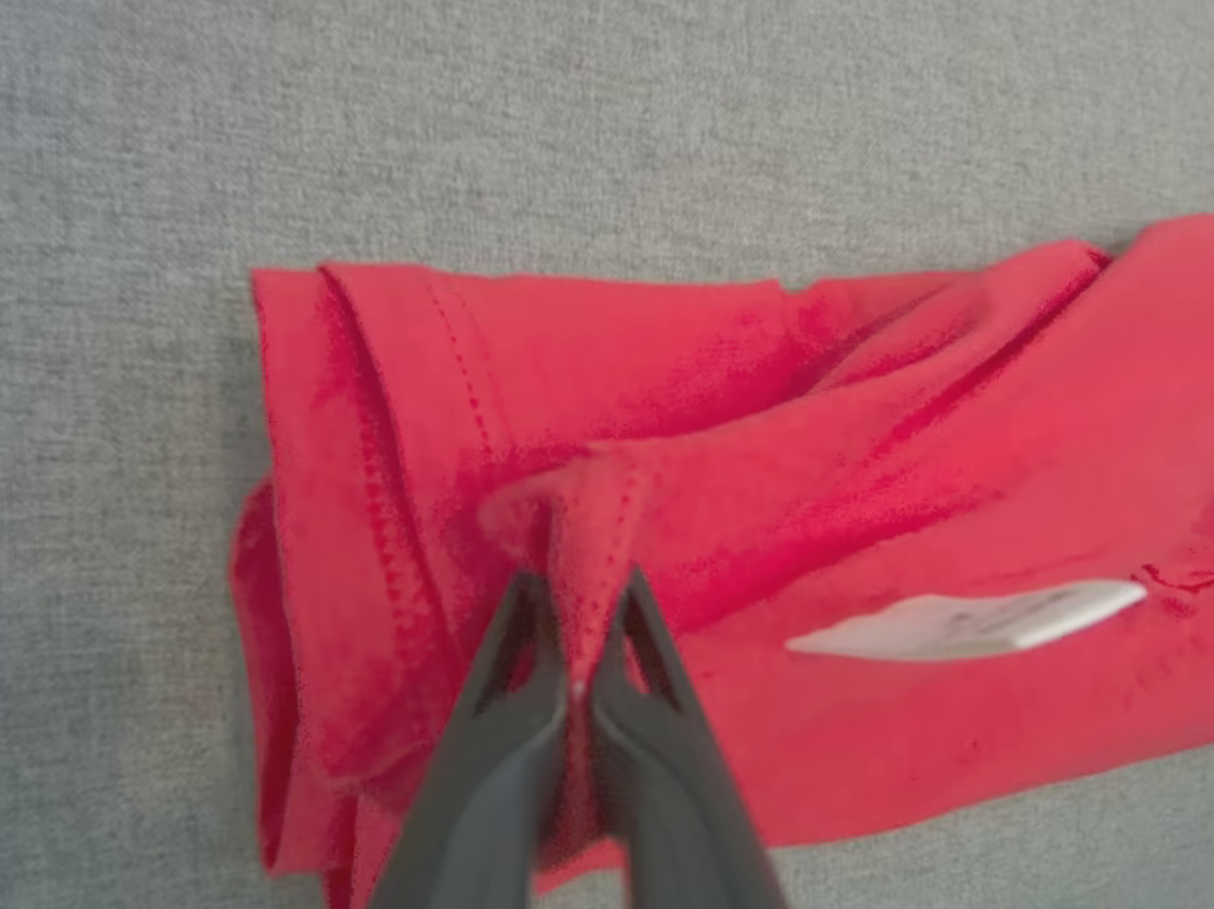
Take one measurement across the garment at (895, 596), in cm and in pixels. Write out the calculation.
Physical size ≈ 12.5 cm
Edges: (871, 278), (913, 821)
Size in pixels = √((913 − 871)² + (821 − 278)²) = 545 px
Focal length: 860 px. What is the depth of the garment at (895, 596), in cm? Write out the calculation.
Distance = focal length × physical size ÷ size in pixels = 860 × 12.5 ÷ 545 = 19.7 cm
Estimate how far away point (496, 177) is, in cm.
15.8
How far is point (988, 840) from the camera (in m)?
0.222
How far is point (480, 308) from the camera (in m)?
0.140
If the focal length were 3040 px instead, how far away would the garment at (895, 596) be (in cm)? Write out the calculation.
Distance = focal length × physical size ÷ size in pixels = 3040 × 12.5 ÷ 545 = 69.7 cm
